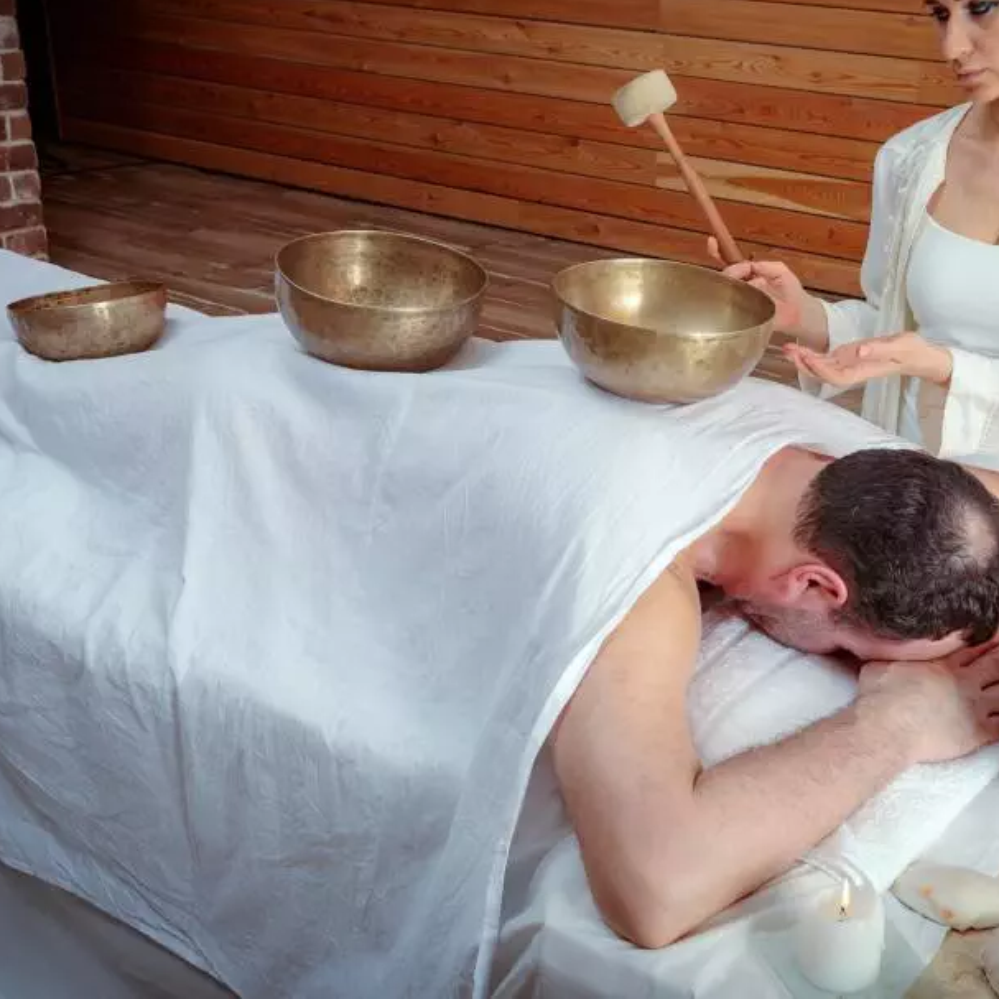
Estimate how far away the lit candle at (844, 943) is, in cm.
112.5
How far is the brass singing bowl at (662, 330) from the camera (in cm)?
155.7
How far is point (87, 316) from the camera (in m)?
1.887
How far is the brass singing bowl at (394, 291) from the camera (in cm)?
177.1
